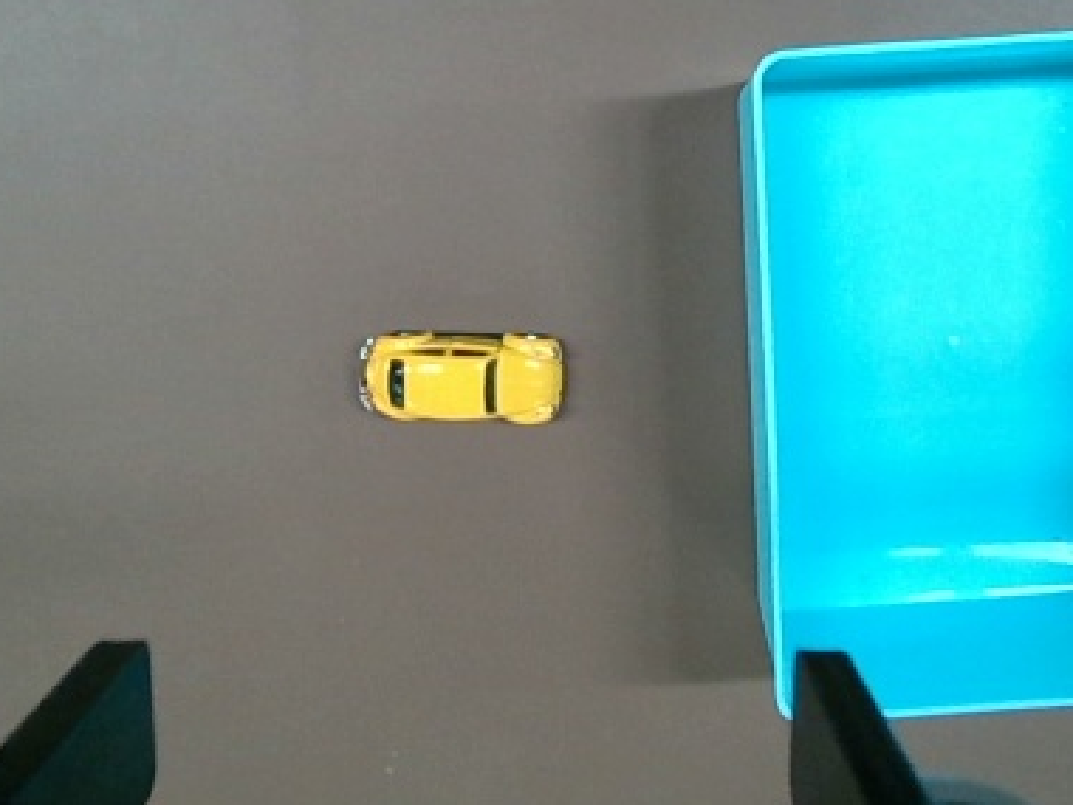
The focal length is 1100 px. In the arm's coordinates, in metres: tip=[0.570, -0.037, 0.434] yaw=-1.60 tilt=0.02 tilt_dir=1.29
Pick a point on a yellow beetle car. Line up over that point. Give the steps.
Yellow beetle car: pixel (419, 374)
Going straight down, the gripper lands at: (543, 293)
Offset right in the image ≈ -0.064 m
Offset up in the image ≈ -0.037 m
Image right, in the arm's axes = (cos(yaw), sin(yaw)) = (cos(-1.60), sin(-1.60)) = (-0.029, -1.000)
Image up, in the arm's axes = (-sin(yaw), cos(yaw)) = (1.000, -0.029)
Move = offset right * image right + offset up * image up = -0.064 * (-0.029, -1.000) + (-0.037) * (1.000, -0.029) = (-0.035, 0.065) m
Target = tip + move = (0.570, -0.037) + (-0.035, 0.065) = (0.535, 0.028) m
Length of the move = sqrt((-0.035)^2 + 0.065^2) = 0.074 m
Lined up before the move (within 0.02 m)? 0.074 >= 0.02, so no
